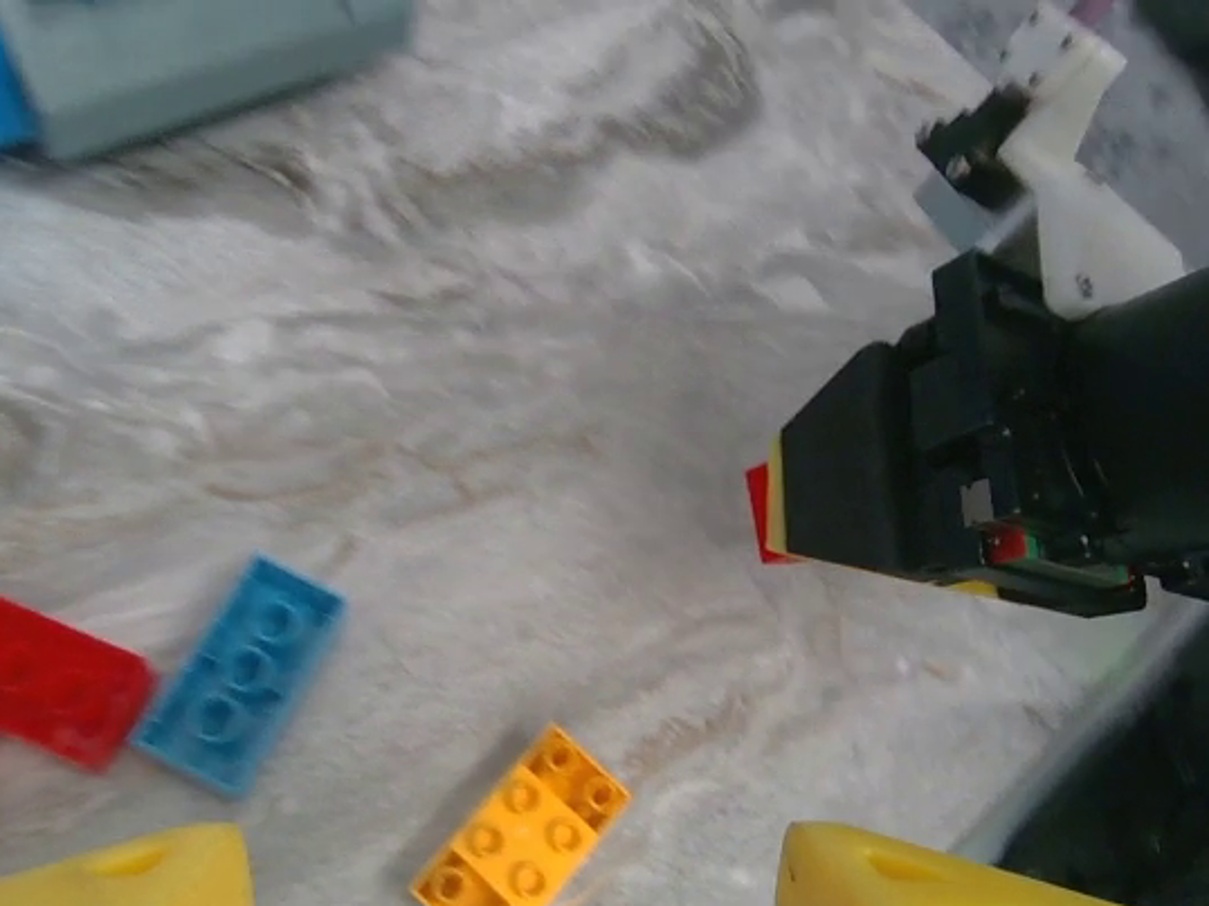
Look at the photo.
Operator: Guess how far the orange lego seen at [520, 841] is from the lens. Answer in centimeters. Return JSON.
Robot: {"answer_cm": 24.8}
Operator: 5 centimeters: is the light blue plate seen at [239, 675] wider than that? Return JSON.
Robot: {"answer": false}
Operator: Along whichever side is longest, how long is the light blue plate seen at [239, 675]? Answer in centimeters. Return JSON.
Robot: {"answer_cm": 6.4}
